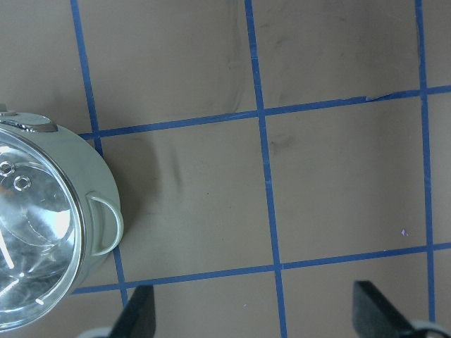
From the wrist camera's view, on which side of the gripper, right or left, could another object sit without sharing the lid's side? right
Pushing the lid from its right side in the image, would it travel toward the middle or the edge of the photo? the edge
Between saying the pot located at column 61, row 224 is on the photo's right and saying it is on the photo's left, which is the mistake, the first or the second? the first
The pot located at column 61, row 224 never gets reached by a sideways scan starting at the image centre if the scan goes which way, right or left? right
